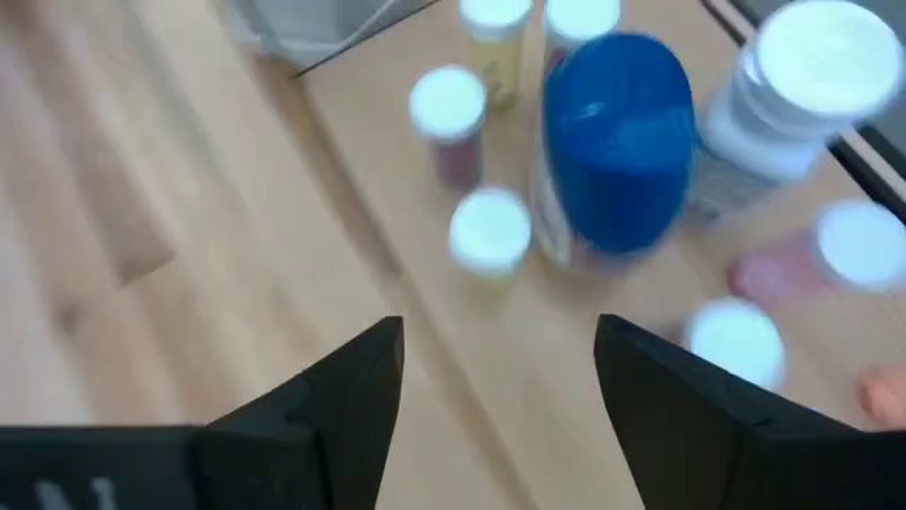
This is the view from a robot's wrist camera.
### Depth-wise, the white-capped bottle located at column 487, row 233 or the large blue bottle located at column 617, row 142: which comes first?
the large blue bottle

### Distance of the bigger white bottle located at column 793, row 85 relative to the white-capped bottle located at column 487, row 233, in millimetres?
95 millimetres

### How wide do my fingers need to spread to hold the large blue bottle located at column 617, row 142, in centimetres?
3.9 centimetres

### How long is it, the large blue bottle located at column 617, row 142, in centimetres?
6.2 centimetres

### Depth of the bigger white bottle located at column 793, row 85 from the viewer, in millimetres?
126 millimetres

